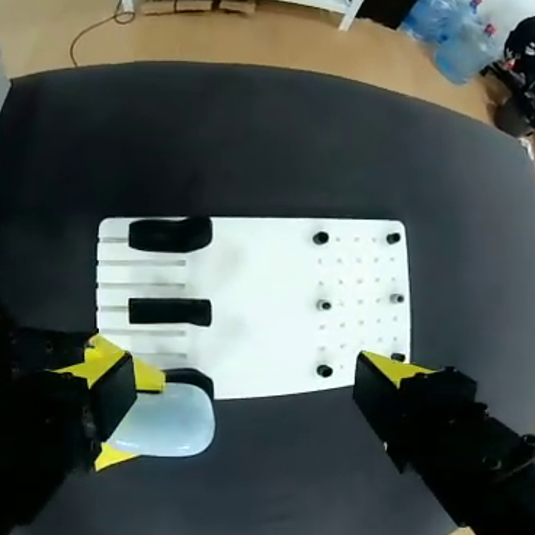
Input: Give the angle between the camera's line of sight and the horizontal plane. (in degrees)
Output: 78 deg.
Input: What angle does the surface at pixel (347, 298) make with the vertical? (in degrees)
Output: 90 deg.
